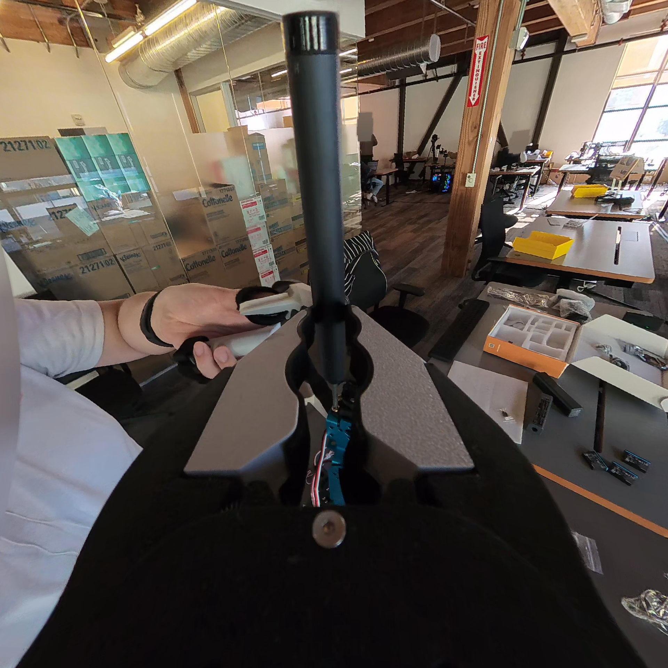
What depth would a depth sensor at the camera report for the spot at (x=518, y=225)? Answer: 5.00 m
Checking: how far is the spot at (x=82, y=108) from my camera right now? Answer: 3.89 m
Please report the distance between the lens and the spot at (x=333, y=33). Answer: 0.08 m
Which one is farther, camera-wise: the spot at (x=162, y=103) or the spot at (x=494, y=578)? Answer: the spot at (x=162, y=103)
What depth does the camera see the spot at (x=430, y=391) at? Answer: 0.08 m
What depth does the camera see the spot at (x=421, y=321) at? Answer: 1.94 m
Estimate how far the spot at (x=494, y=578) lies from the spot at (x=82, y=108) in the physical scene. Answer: 6.09 m
